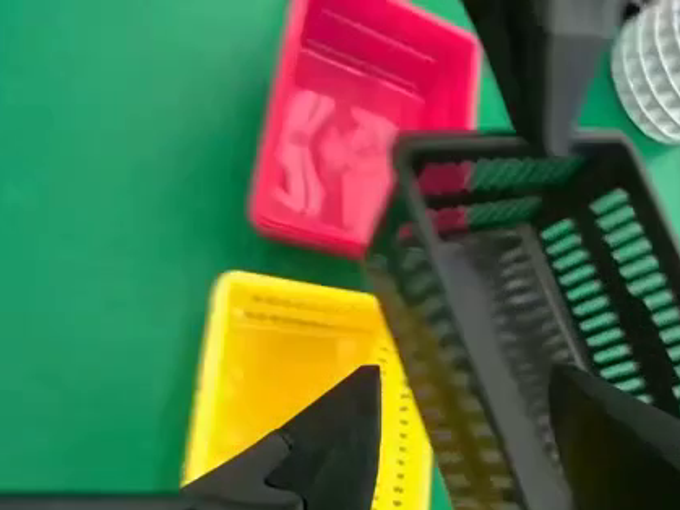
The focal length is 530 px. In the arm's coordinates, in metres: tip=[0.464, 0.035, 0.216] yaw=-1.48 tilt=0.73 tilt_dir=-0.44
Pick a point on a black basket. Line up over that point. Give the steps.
Black basket: at (526, 267)
Where the gripper would land: (281, 414)
Offset right in the picture ≈ 0.069 m
Offset up in the picture ≈ 0.055 m
Picture right, in the arm's axes = (cos(yaw), sin(yaw)) = (cos(-1.48), sin(-1.48)) = (0.091, -0.996)
Picture up, in the arm's axes = (-sin(yaw), cos(yaw)) = (0.996, 0.091)
Move = offset right × picture right + offset up × picture up = 0.069 × (0.091, -0.996) + 0.055 × (0.996, 0.091) = (0.061, -0.064) m
Target = tip + move = (0.464, 0.035) + (0.061, -0.064) = (0.525, -0.029) m
Length of the move = √(0.061² + (-0.064)²) = 0.088 m
Lined up before moving (within 0.02 m)? 0.088 ≥ 0.02, so no
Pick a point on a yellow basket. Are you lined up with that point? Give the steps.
Yellow basket: at (294, 332)
Where the gripper would land: (281, 414)
Offset right in the picture ≈ 0.003 m
Offset up in the picture ≈ 0.044 m
Picture right, in the arm's axes = (cos(yaw), sin(yaw)) = (cos(-1.48), sin(-1.48)) = (0.091, -0.996)
Picture up, in the arm's axes = (-sin(yaw), cos(yaw)) = (0.996, 0.091)
Move = offset right × picture right + offset up × picture up = 0.003 × (0.091, -0.996) + 0.044 × (0.996, 0.091) = (0.044, 0.001) m
Target = tip + move = (0.464, 0.035) + (0.044, 0.001) = (0.508, 0.036) m
Length of the move = √(0.044² + 0.001²) = 0.044 m
Lined up (within 0.02 m)? 0.044 ≥ 0.02, so no
